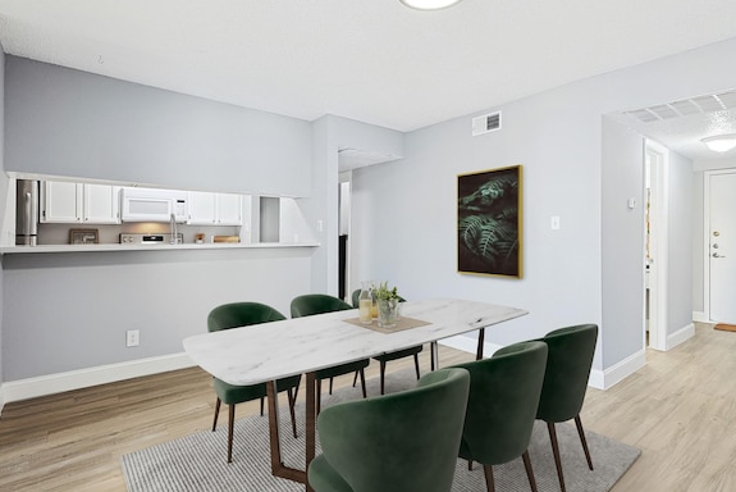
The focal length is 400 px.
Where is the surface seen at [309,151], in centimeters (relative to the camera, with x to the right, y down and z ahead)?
(-66, -107, 451)

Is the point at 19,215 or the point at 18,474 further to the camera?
the point at 19,215

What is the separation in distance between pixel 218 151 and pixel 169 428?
2.44 m

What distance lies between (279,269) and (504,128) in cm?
274

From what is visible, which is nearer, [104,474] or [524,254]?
[104,474]

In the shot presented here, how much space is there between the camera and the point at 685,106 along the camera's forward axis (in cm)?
300

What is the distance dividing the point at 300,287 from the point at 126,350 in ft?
5.63

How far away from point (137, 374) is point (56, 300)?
2.86 feet

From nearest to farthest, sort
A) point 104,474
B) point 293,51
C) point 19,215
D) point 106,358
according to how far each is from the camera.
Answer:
point 104,474
point 293,51
point 106,358
point 19,215

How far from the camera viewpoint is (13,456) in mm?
2304

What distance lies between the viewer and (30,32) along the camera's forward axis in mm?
2614

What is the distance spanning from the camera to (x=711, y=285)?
18.0 ft

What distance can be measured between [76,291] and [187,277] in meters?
0.83

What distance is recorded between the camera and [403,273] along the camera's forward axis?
4972mm

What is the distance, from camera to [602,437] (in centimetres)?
242

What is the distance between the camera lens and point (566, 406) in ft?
6.19

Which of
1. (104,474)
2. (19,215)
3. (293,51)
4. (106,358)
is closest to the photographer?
(104,474)

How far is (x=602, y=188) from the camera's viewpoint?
124 inches

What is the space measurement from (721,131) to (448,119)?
8.97ft

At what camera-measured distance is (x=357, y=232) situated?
5.79 m

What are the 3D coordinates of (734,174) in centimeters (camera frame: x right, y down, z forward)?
(498, -97, 524)

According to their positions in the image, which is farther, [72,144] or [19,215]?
[19,215]

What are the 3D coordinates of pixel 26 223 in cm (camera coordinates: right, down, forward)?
(-329, -22, 394)
